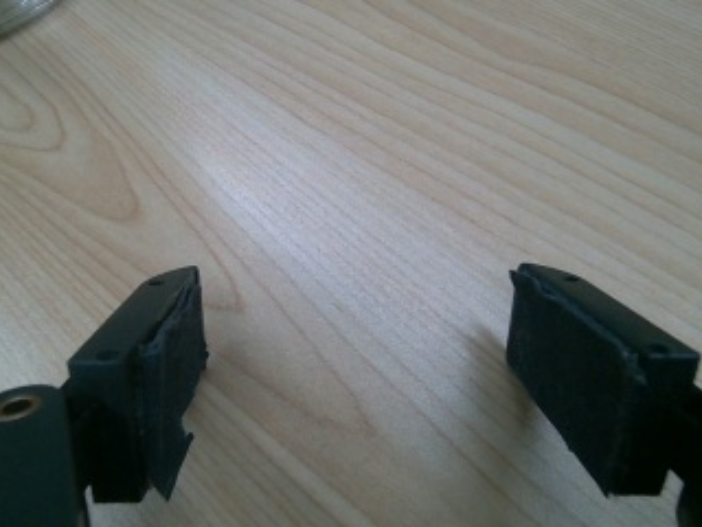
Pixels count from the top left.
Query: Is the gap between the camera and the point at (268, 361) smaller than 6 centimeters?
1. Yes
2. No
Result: 2.
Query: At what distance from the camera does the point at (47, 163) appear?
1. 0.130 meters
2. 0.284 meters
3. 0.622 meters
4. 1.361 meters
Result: 1.
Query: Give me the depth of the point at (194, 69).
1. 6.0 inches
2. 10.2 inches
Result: 1.
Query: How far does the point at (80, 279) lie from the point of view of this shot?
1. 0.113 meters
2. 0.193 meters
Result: 1.
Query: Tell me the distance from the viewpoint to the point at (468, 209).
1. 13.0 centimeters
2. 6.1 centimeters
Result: 1.
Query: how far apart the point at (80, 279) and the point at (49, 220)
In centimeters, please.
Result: 2.2 centimeters
